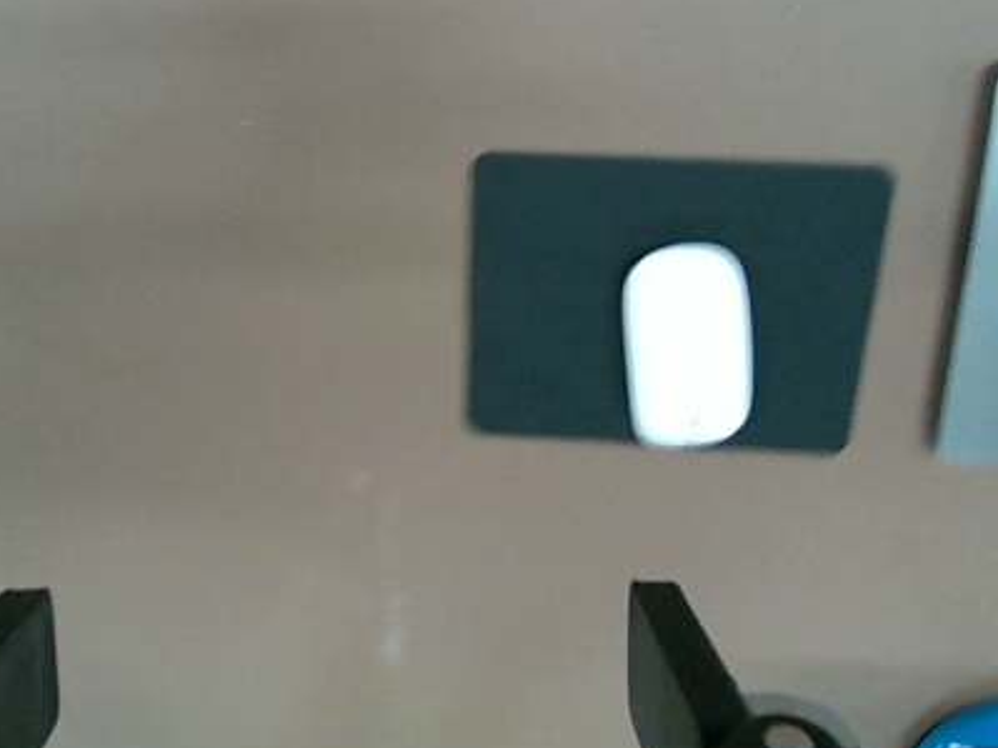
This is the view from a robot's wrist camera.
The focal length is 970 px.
How far to the left or right of where the gripper is pointing is the white oval mouse at pixel column 686, row 293, in cm? Leave out the unit. Positive means right.
Answer:
+15.1
how much further forward from fingertips to the white oval mouse at pixel column 686, row 293
Give it in cm. Leave out the unit.
Answer:
33.0
